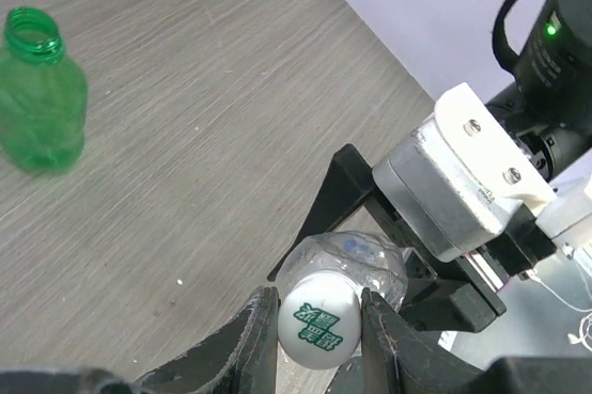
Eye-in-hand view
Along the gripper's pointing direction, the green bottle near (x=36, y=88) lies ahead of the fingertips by 17.2 cm.
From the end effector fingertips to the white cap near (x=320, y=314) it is 2.2 cm.
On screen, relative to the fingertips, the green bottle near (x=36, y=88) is higher.
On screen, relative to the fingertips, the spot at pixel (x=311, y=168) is higher.
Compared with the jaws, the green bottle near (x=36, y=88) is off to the left.
